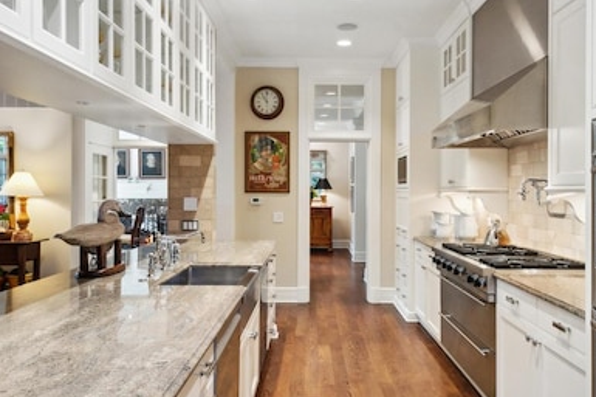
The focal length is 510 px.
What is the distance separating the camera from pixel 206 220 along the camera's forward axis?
454 centimetres

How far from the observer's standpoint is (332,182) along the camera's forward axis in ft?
35.5

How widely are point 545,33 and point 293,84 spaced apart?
345 cm

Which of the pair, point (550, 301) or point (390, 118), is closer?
point (550, 301)

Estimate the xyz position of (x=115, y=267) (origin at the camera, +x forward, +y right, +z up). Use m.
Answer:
(2.64, -0.92, -0.35)

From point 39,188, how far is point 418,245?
3708 mm

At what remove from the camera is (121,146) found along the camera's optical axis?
232 inches

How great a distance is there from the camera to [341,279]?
724 centimetres

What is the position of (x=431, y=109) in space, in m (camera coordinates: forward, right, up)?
(4.89, 1.30, 0.87)

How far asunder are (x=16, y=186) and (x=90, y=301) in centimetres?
343

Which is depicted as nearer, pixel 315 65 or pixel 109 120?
pixel 109 120

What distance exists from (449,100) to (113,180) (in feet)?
12.8

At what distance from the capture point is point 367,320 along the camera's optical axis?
5004 mm

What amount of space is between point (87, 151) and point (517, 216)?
4141mm

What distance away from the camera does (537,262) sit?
9.17ft

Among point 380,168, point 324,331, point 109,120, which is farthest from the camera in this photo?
point 380,168

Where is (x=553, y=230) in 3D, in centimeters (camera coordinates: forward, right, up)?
(326, 167, -21)

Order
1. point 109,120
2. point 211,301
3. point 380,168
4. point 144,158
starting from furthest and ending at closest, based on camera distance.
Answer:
point 144,158 → point 380,168 → point 109,120 → point 211,301

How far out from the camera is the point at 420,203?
486cm

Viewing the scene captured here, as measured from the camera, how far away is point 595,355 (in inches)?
67.5

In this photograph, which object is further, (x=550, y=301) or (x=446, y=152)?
(x=446, y=152)

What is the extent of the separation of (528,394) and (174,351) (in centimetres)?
174

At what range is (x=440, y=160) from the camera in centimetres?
478
